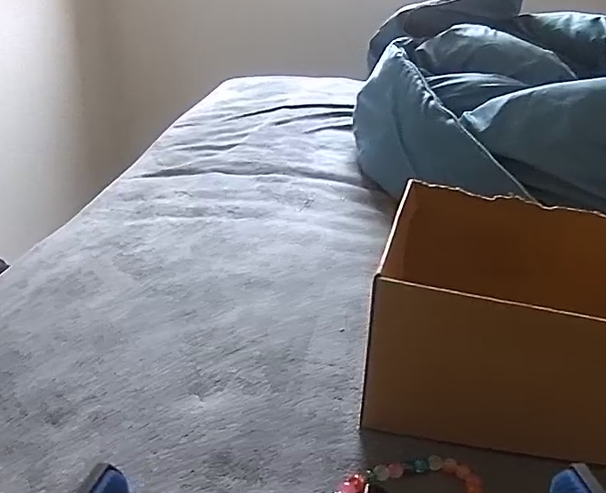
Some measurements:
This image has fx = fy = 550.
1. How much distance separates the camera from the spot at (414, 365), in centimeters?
31.3 centimeters
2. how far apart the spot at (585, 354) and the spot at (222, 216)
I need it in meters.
0.483 meters
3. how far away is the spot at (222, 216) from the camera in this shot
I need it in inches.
26.5 inches
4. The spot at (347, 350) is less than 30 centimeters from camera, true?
No
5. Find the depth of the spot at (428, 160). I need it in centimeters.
67.8 centimeters
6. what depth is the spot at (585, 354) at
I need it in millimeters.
276 millimeters
